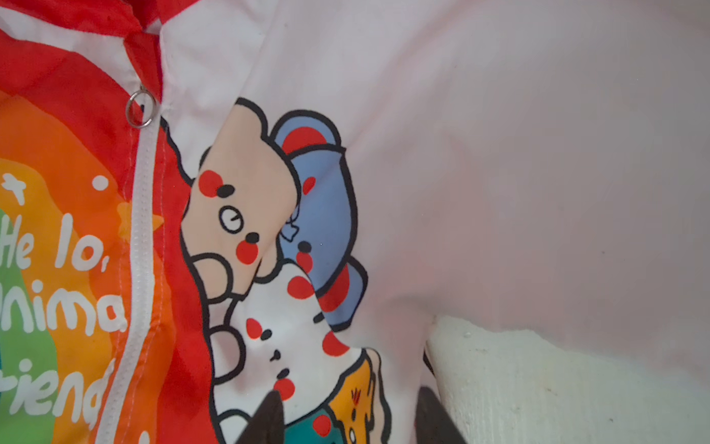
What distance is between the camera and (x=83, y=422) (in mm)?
195

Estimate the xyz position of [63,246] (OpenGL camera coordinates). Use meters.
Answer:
(-0.170, -0.013, -0.200)

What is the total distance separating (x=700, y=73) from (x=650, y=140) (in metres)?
0.04

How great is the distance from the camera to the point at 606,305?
6.24 inches

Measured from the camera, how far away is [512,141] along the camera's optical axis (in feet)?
0.54

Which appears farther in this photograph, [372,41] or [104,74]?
[104,74]

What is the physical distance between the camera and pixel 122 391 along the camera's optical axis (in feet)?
0.61

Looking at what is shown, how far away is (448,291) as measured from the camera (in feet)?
0.55

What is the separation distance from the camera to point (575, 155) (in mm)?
161

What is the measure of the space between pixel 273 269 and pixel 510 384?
0.414 ft

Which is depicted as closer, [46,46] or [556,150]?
[556,150]

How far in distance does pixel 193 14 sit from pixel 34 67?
10.7cm

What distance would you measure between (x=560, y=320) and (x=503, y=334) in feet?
0.09

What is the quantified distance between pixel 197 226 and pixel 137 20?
4.46 inches

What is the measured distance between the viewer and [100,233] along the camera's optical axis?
7.78 inches

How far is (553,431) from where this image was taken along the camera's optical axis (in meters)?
0.16

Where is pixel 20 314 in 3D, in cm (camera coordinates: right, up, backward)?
(-19.5, -5.0, -19.9)

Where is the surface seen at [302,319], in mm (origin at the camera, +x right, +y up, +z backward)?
(-27, -45, -174)

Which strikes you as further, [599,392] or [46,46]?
[46,46]

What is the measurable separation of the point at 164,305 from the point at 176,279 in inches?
0.60

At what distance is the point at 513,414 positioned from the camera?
164 millimetres
